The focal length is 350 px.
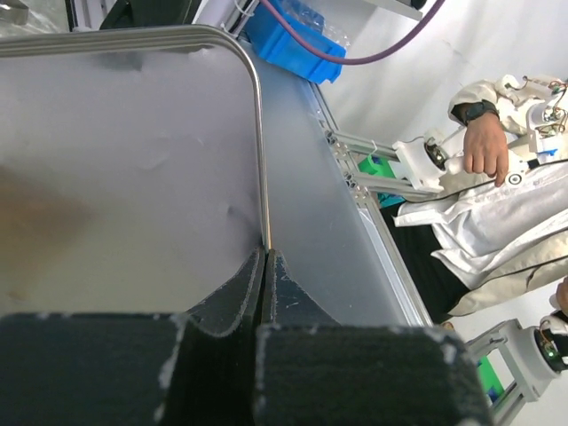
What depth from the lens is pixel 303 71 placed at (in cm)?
86.1

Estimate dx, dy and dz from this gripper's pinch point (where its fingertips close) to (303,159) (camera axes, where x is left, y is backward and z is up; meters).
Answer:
(-0.048, -0.569, 0.133)

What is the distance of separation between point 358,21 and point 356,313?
33.68 inches

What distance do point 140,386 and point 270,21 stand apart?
84.6 cm

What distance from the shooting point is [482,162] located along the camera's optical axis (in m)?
0.679

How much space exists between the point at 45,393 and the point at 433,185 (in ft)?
3.293

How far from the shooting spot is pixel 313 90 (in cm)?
90.9

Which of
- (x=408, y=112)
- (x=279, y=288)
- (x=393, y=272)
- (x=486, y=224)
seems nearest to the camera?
(x=279, y=288)

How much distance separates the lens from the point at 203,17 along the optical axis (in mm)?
723

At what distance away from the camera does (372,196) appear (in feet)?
2.648

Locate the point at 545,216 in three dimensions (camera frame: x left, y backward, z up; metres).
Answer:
(-0.659, -0.862, -0.002)

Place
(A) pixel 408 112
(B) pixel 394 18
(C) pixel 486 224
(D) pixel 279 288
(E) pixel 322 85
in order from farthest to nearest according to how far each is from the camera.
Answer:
1. (A) pixel 408 112
2. (E) pixel 322 85
3. (B) pixel 394 18
4. (C) pixel 486 224
5. (D) pixel 279 288

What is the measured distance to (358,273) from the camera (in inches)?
25.32

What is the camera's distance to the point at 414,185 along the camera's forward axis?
0.913 m

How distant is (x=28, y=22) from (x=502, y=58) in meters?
1.364

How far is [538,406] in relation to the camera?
32.37 inches

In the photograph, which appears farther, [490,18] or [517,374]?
[490,18]

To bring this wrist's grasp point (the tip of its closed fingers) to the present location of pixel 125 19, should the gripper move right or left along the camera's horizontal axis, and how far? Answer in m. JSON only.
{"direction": "left", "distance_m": 0.170}

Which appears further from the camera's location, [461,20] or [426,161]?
[461,20]

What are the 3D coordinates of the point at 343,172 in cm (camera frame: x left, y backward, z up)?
(-13.7, -79.0, 9.7)

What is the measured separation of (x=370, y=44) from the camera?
110.0cm

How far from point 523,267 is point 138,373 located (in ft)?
3.436

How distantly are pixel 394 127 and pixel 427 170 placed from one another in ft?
2.003

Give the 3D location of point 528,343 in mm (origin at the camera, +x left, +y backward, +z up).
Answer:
(-528, -737, -274)

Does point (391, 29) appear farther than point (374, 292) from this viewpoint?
Yes

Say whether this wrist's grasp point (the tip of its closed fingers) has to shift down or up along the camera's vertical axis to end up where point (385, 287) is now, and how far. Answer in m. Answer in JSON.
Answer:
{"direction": "down", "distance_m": 0.122}

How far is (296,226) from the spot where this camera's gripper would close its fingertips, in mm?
452
